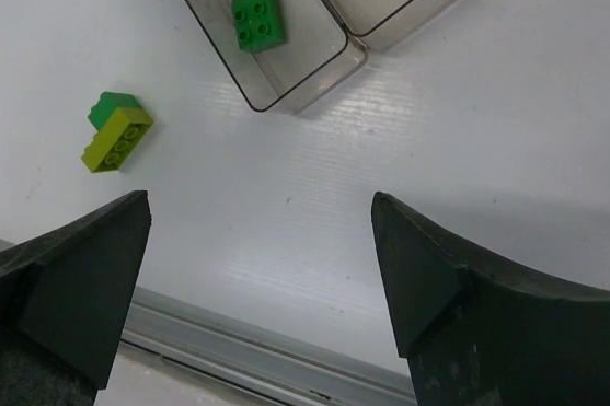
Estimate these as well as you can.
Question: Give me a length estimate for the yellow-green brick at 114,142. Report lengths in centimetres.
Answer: 7.0 cm

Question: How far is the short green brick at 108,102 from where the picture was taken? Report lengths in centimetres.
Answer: 36.6 cm

